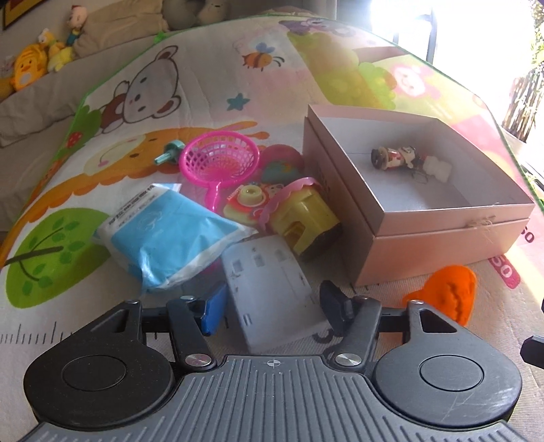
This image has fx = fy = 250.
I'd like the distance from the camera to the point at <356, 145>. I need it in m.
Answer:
0.302 m
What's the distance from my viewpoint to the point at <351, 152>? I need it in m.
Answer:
0.308 m
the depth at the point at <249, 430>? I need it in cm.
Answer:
3.8 cm
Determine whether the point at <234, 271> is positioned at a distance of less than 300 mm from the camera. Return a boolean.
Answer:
True
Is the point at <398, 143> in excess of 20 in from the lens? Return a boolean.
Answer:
False
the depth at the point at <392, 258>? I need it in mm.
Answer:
151 mm
